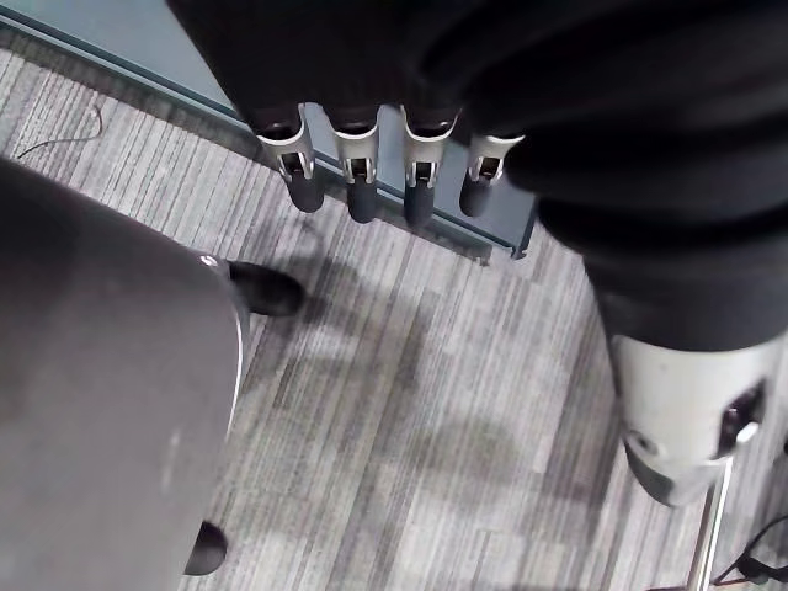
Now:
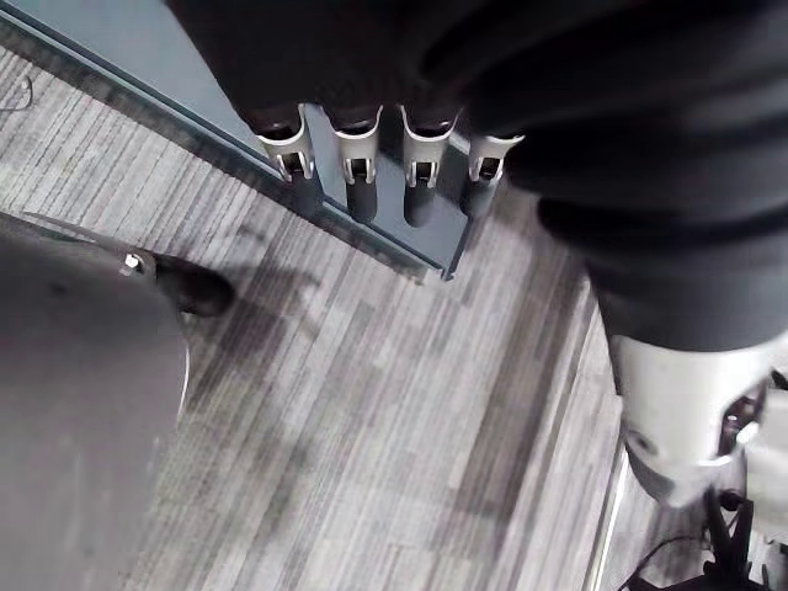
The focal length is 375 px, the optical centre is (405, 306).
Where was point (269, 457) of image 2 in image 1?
[351, 448]
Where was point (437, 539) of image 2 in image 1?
[526, 524]
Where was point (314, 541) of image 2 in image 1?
[403, 527]
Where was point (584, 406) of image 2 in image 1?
hidden
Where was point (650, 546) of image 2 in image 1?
[760, 525]
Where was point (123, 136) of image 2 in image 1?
[187, 151]
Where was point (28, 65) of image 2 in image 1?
[94, 94]
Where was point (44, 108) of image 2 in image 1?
[114, 134]
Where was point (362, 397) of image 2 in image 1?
[436, 385]
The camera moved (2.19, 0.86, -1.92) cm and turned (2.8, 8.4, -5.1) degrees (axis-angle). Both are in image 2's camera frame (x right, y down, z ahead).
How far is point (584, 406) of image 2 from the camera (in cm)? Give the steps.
Match in image 1: hidden, so can't triangulate
Estimated depth ≈ 95.2 cm
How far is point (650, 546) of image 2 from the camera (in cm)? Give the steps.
Match in image 1: (760, 525)
Lens distortion: small
With the camera's turn undone = (760, 525) rotated by (-2.8, -8.4, 5.1) degrees = (657, 550)
Shift in x = 657 − 650 = 7 px, too small to triangulate
Estimated depth ≈ 107.2 cm
